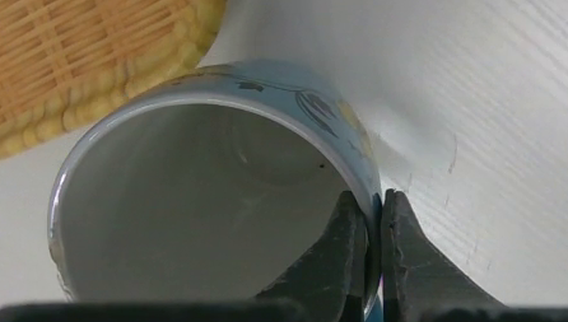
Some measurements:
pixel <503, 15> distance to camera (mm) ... 210
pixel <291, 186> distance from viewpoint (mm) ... 220
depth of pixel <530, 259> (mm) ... 247
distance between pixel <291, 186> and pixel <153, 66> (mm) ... 75
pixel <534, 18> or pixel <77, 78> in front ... pixel <534, 18>
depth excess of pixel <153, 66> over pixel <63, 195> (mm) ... 95
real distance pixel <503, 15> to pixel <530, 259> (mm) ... 116
